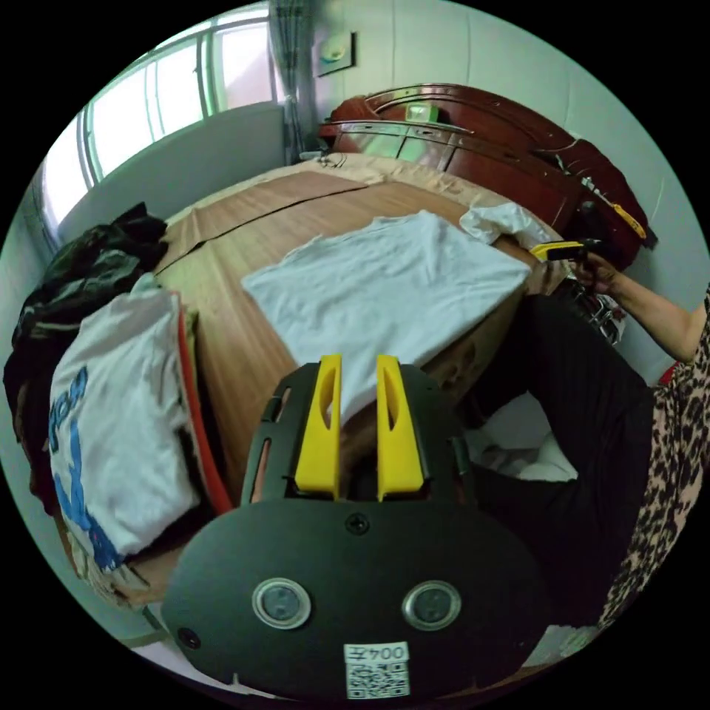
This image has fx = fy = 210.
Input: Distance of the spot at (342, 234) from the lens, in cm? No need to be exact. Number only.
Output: 51
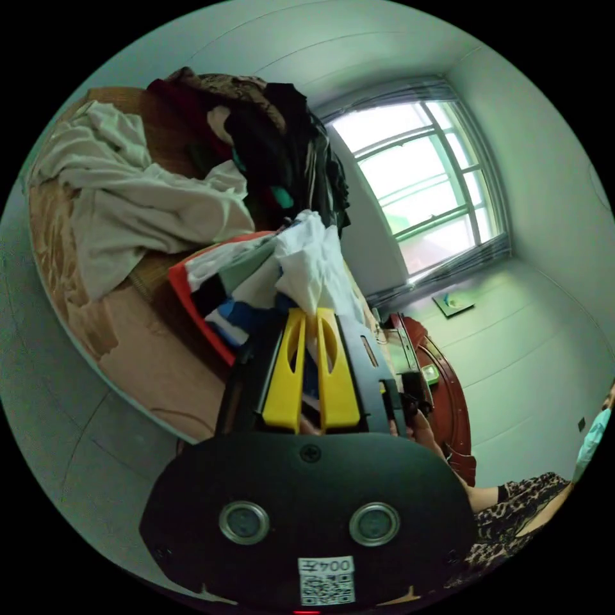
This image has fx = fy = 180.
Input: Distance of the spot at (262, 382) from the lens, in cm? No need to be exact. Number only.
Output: 7
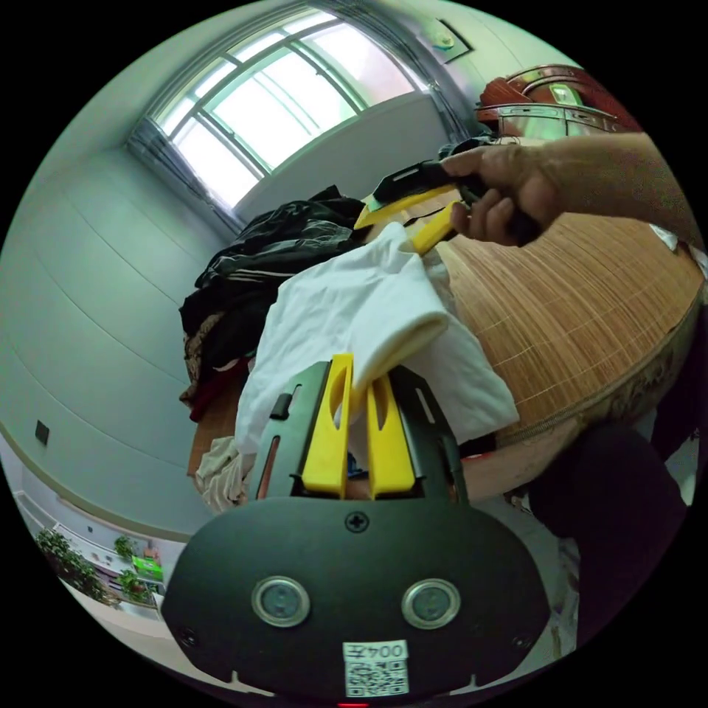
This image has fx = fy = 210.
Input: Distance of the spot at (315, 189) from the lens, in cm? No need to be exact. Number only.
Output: 178
